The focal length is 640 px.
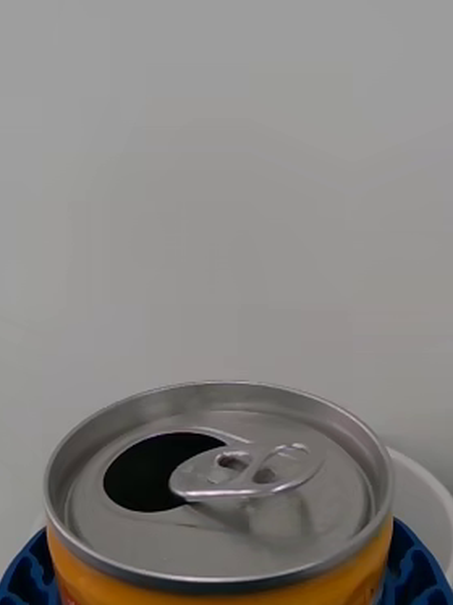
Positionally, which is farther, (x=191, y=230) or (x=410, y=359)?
(x=191, y=230)

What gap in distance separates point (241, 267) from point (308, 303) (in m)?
0.045

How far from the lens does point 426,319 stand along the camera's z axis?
13.56 inches

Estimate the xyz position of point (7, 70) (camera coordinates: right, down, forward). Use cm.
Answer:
(-14.2, -15.0, 40.7)

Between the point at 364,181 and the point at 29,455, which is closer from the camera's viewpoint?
the point at 364,181

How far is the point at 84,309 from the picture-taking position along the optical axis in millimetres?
429

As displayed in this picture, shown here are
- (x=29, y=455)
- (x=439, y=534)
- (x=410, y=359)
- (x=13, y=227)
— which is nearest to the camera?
(x=439, y=534)

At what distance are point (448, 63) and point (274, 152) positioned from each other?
0.099 m

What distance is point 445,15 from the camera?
0.310 metres

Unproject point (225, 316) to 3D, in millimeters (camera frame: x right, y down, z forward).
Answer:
(-1, 8, 391)

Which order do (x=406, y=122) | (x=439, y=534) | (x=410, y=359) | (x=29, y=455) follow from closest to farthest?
(x=439, y=534), (x=406, y=122), (x=410, y=359), (x=29, y=455)

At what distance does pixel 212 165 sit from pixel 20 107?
0.140 metres

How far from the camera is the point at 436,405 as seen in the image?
35.5 cm

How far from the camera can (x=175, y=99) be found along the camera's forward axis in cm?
37.1

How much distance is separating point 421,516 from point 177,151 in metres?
0.242

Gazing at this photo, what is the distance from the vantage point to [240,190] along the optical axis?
0.367 m

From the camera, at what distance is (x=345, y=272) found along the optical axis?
0.356 meters

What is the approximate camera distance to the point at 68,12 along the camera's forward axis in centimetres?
38.3

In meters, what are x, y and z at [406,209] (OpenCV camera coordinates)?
(0.095, -0.049, 0.335)

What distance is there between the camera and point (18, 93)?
408 millimetres

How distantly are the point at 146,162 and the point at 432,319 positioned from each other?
19.0 cm

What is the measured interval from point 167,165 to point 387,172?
0.424 ft
